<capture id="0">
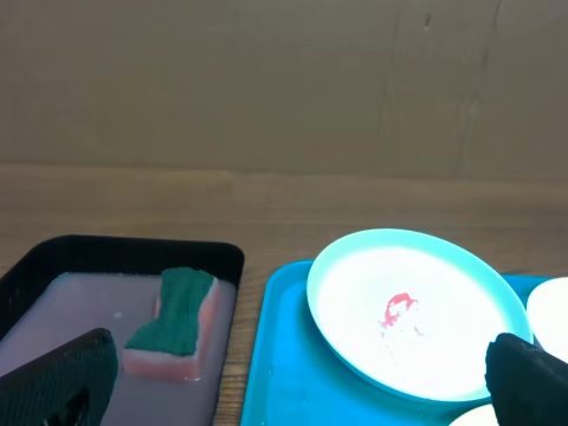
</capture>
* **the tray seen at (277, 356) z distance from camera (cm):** 29.7
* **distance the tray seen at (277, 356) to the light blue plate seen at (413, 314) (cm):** 12.7
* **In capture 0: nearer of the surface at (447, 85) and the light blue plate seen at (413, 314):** light blue plate seen at (413, 314)
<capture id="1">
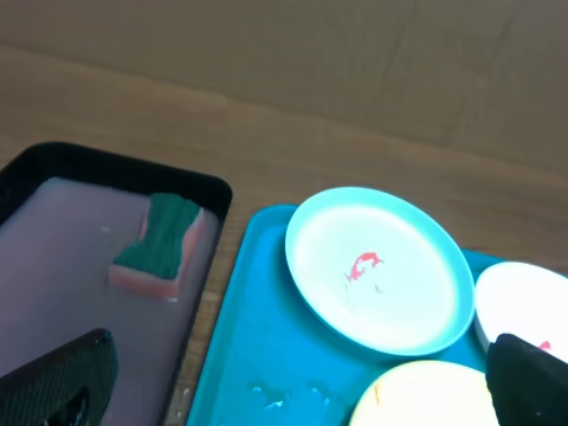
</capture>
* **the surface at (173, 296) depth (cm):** 30.6
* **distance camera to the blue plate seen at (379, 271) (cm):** 37.3
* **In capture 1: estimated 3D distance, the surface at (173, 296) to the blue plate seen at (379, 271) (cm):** 19.2
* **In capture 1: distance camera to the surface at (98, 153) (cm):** 36.9
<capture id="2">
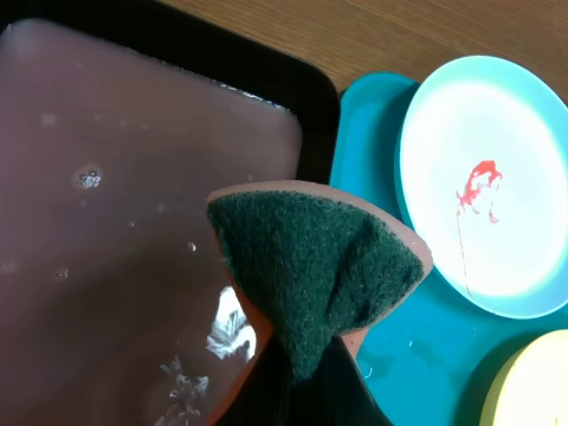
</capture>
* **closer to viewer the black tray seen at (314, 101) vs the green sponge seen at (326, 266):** green sponge
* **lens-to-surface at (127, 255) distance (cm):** 19.8
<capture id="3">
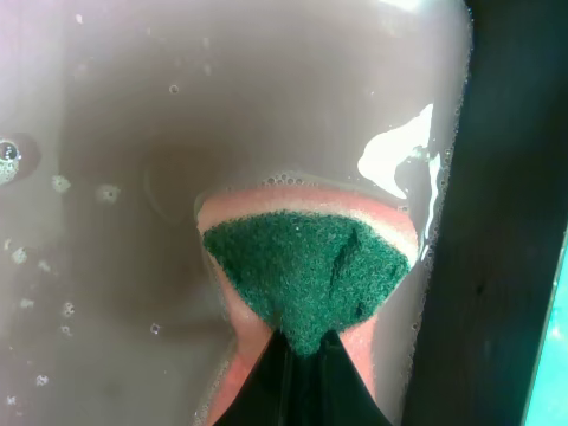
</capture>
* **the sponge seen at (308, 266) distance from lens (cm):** 9.2
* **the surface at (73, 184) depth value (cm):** 10.4
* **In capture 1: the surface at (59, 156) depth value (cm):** 37.0
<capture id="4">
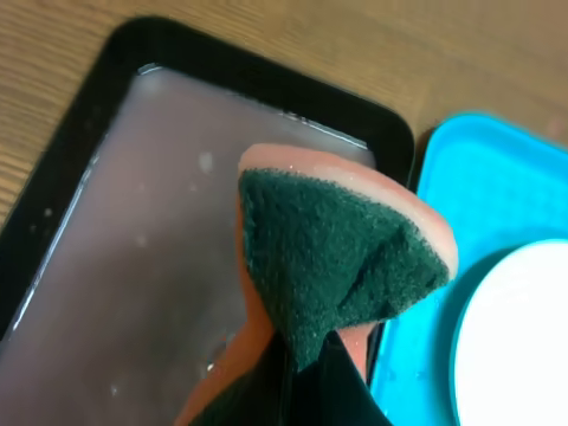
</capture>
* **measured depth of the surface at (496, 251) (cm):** 26.7
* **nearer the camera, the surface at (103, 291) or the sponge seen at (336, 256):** sponge seen at (336, 256)
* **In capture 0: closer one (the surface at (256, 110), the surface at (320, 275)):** surface at (320, 275)
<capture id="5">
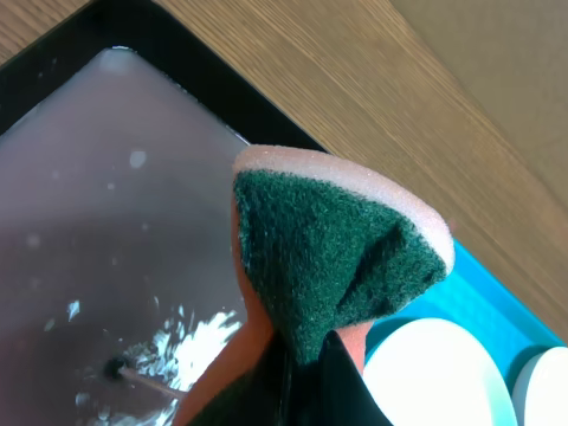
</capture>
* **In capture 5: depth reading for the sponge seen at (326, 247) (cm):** 8.3
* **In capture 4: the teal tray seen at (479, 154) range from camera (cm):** 28.5
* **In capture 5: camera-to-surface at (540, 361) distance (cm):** 35.4
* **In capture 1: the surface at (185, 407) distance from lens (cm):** 24.4
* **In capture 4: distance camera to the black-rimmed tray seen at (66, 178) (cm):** 21.3
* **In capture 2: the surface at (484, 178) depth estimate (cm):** 28.2
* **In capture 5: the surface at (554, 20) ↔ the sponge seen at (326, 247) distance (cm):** 42.7
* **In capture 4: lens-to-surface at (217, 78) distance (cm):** 25.8
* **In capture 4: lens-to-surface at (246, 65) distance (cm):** 24.6
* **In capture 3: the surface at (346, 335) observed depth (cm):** 9.5
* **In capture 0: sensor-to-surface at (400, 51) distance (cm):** 53.4
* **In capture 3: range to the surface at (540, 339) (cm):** 7.1
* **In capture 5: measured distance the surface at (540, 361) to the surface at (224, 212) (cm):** 33.6
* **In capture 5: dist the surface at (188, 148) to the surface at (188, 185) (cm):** 2.5
